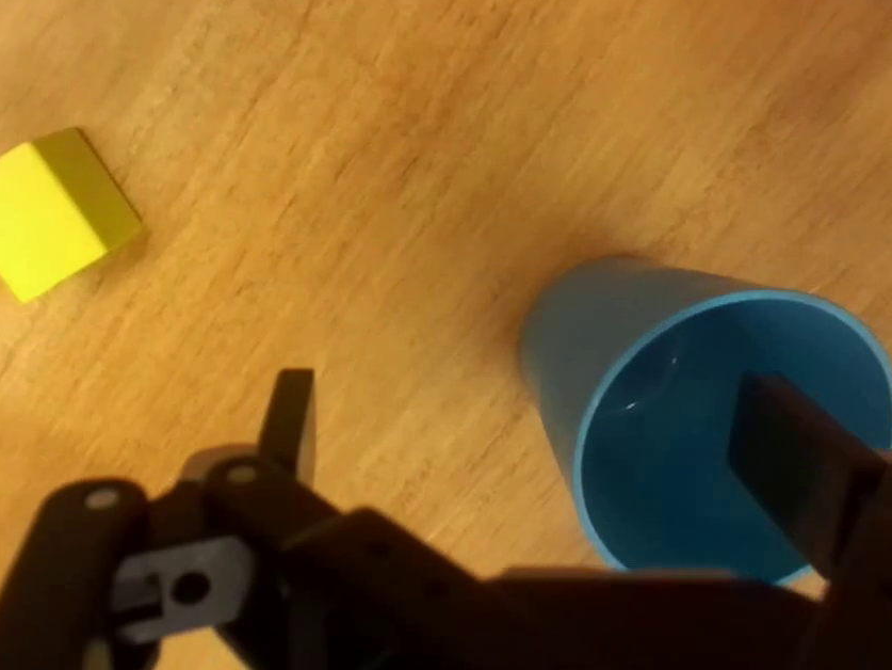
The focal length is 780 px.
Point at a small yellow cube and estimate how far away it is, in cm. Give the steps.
Pixel: (35, 213)
Edge pixels: (5, 152), (80, 271)
Apparent span = sqrt((80 - 5)**2 + (271 - 152)**2) = 141 px
True span ~ 3.5 cm
Depth = focal length * true span / apparent span = 780 * 3.5 / 141 = 19.4 cm
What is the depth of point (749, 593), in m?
0.093
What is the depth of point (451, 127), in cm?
23.6
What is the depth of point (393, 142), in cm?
23.6
